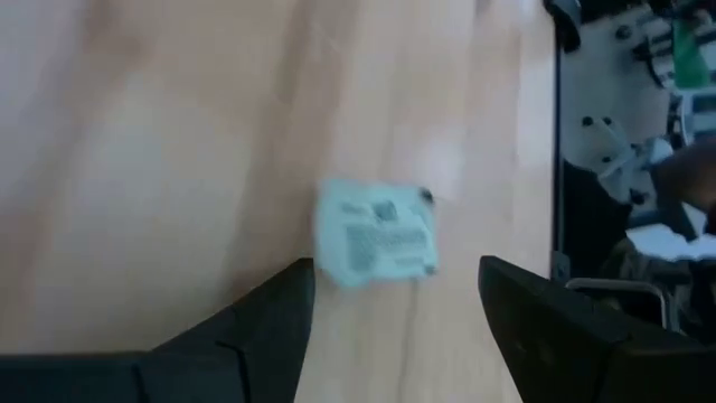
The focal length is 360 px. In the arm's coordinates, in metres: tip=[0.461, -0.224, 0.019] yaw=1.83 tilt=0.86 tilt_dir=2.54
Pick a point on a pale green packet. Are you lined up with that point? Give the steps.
Pale green packet: at (374, 225)
Spot straight below the gripper: (383, 268)
Error right in the image ~ -0.003 m
Error up in the image ~ 0.013 m
Image right, in the arm's axes = (cos(yaw), sin(yaw)) = (cos(1.83), sin(1.83)) = (-0.256, 0.967)
Image up, in the arm's axes = (-sin(yaw), cos(yaw)) = (-0.967, -0.256)
Move = error right * image right + error up * image up = -0.003 * (-0.256, 0.967) + 0.013 * (-0.967, -0.256) = (-0.012, -0.006) m
Target = tip + move = (0.461, -0.224) + (-0.012, -0.006) = (0.449, -0.230) m
Length of the move = sqrt((-0.012)**2 + (-0.006)**2) = 0.013 m
Lined up (within 0.02 m)? 0.013 < 0.02, so yes
